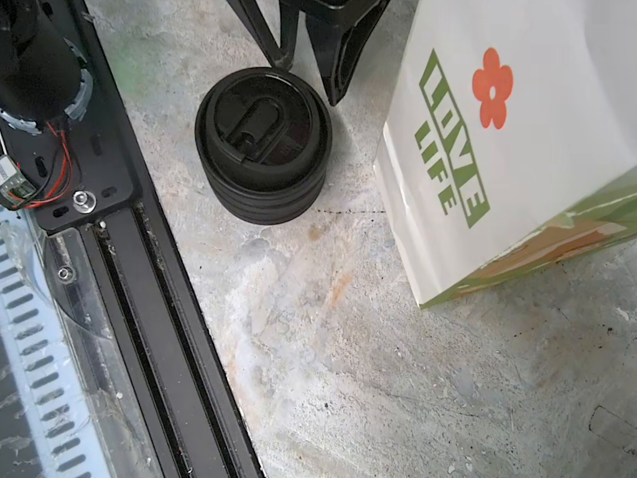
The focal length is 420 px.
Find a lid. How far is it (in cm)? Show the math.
Pixel: (263, 122)
Opposite edges: (198, 151), (331, 140)
Size in the image = √((331 − 198)² + (151 − 140)²) = 133 px
True size ≈ 8.8 cm
Depth = focal length × true size ÷ size in the image = 420 × 8.8 ÷ 133 = 27.8 cm
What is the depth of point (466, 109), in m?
0.18
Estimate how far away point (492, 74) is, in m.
0.16
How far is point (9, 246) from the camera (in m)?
0.30
